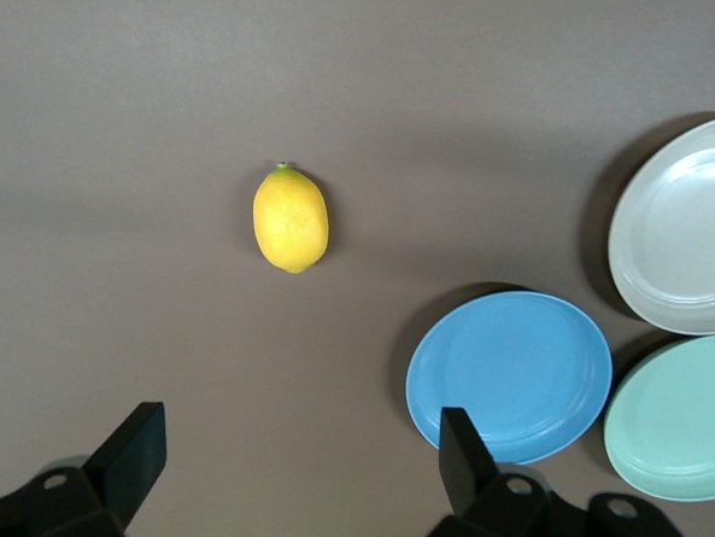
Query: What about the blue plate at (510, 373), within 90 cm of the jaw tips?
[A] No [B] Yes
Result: B
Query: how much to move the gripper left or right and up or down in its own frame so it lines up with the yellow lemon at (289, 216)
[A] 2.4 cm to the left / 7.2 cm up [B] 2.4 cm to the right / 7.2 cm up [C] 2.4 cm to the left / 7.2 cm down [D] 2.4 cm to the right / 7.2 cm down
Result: A
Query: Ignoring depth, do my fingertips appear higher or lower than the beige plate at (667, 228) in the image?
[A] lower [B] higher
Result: A
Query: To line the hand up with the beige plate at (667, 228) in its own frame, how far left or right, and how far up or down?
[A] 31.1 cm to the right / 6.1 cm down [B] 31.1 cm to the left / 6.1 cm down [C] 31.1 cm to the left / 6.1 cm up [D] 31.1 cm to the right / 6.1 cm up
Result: D
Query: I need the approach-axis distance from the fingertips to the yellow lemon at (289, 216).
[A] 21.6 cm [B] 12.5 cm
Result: A
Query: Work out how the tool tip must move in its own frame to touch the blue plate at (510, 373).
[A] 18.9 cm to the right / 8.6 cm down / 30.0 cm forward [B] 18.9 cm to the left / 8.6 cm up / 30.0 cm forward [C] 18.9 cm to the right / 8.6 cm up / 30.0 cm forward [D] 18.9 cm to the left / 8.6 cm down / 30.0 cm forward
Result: A
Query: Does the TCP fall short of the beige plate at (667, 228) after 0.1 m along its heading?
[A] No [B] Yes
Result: B
